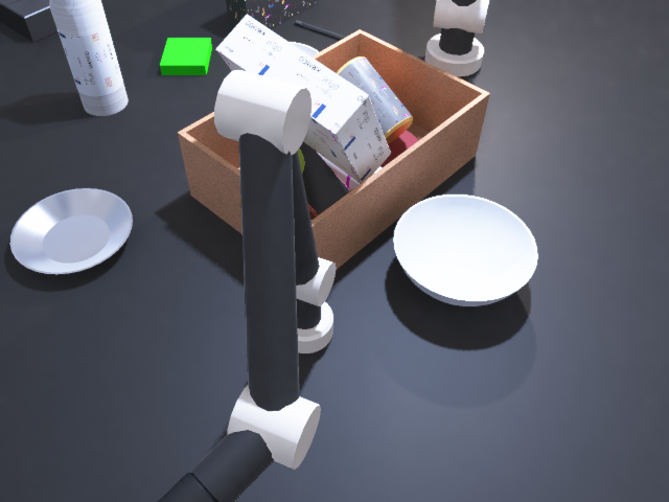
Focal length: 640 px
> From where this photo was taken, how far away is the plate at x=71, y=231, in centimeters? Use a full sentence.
Along the camera's viewing axis, the plate at x=71, y=231 is 91.6 centimetres out.
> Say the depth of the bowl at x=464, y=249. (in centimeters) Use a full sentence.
The picture puts the bowl at x=464, y=249 at a depth of 90.2 centimetres.
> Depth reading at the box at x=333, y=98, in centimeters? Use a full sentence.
The range from the camera to the box at x=333, y=98 is 74.0 centimetres.
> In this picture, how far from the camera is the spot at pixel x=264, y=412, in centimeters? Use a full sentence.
The z-distance from the camera to the spot at pixel x=264, y=412 is 49.1 centimetres.
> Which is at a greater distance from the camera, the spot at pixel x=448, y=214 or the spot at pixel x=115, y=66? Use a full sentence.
Of the spot at pixel x=448, y=214 and the spot at pixel x=115, y=66, the one sitting further away is the spot at pixel x=115, y=66.
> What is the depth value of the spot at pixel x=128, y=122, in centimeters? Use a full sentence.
The spot at pixel x=128, y=122 appears at a camera distance of 108.9 centimetres.
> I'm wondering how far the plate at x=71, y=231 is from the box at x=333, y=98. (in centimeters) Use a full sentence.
The straight-line distance between the box at x=333, y=98 and the plate at x=71, y=231 is 44.1 centimetres.
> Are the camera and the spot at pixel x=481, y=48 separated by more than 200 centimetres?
no
